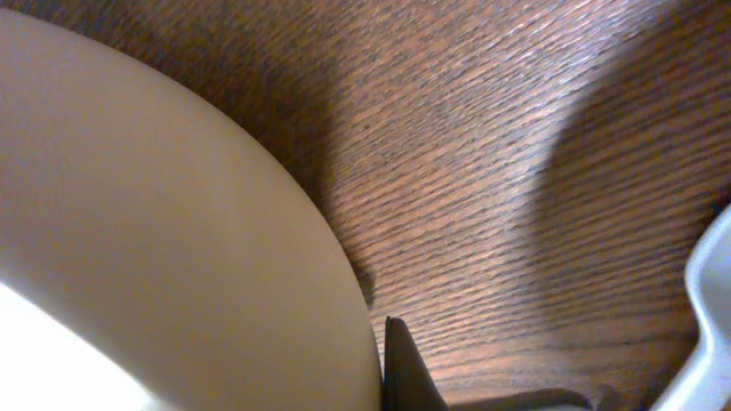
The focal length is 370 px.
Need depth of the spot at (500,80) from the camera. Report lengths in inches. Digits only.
3.0
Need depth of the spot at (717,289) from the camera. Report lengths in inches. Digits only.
3.4
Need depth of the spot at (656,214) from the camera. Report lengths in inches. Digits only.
3.3
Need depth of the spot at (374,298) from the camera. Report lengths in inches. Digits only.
4.2
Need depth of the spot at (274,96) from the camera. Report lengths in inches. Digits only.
3.3
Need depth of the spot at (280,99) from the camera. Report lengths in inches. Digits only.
3.3
